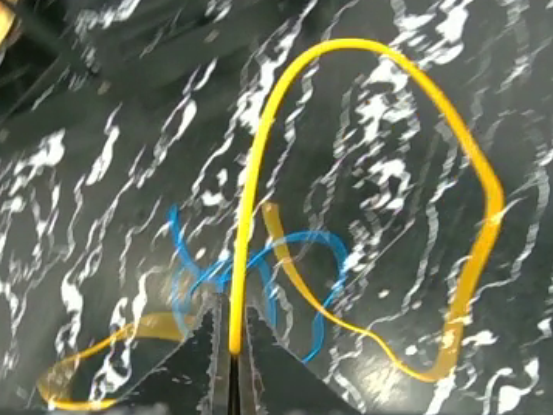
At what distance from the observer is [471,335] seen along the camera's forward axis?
0.478 metres

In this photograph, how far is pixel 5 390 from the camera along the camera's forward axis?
51.3cm

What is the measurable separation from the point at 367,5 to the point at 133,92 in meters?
0.214

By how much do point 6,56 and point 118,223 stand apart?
0.200 m

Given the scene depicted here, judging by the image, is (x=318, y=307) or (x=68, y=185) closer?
(x=318, y=307)

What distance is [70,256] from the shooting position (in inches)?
20.72

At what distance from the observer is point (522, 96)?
505mm

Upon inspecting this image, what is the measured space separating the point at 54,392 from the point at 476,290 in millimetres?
362

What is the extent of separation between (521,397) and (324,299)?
6.52 inches

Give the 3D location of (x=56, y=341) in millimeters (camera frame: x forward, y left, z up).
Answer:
(515, 192, -117)

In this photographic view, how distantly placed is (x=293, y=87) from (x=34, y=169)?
24.5cm

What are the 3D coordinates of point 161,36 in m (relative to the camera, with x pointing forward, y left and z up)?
(0.550, 0.104, 0.155)

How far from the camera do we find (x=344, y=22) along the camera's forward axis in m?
0.533

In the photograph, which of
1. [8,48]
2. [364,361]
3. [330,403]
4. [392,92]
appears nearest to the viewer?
[330,403]

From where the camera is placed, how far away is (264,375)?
9.6 centimetres

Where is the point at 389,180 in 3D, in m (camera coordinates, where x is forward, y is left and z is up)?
(0.506, -0.092, 0.022)

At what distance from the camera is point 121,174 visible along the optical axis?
533 millimetres

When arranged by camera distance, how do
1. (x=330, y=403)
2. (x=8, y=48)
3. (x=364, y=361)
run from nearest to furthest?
(x=330, y=403) → (x=364, y=361) → (x=8, y=48)

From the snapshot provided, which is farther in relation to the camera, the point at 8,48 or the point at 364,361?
the point at 8,48

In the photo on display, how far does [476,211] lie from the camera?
1.619 feet

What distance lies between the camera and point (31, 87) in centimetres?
55.6

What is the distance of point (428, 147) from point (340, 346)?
0.177 metres

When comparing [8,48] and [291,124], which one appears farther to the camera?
[8,48]
